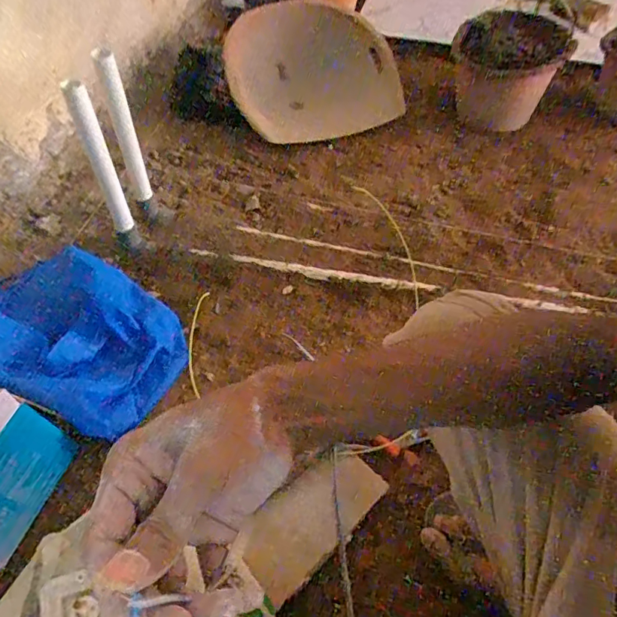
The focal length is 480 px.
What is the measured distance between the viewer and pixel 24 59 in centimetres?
89.9

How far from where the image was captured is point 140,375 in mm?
765

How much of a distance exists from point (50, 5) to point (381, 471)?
105.1 cm

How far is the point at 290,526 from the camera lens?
0.65 m

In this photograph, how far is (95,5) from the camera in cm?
103.2

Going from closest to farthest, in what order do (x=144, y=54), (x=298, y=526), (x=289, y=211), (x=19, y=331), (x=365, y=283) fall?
(x=298, y=526)
(x=19, y=331)
(x=365, y=283)
(x=289, y=211)
(x=144, y=54)

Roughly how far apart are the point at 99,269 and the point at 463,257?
25.86 inches

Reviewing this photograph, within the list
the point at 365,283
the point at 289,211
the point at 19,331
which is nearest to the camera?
the point at 19,331

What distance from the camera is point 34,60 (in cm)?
91.6

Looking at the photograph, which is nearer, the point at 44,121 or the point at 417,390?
the point at 417,390

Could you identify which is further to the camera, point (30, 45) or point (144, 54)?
point (144, 54)

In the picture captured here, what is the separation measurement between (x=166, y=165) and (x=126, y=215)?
227 mm

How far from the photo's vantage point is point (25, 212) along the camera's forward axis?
3.062 feet

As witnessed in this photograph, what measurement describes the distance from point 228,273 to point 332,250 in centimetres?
20.5

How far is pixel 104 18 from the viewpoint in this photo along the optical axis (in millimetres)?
1057

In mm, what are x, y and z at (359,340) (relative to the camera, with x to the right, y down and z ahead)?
(88, 56, 842)

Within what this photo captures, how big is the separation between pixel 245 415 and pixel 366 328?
25.2 centimetres

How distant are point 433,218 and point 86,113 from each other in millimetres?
590

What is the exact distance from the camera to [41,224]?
3.098 feet

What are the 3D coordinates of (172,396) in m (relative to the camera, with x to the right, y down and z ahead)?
(-0.219, 0.141, 0.781)

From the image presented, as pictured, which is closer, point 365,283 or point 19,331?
point 19,331

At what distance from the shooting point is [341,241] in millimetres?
1095

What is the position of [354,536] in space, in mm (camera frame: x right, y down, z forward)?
(61, 308, 654)
